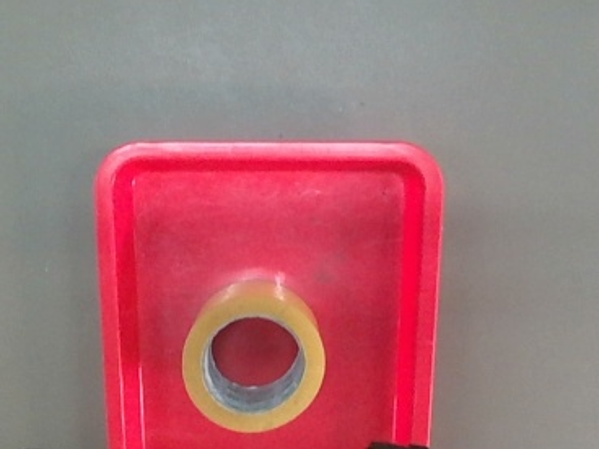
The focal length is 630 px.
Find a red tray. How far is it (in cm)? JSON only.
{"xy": [334, 222], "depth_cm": 51.1}
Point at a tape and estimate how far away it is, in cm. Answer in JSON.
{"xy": [244, 409], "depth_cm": 50.0}
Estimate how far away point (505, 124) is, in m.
0.49
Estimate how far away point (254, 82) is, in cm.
49.0
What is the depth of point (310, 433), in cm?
54.9
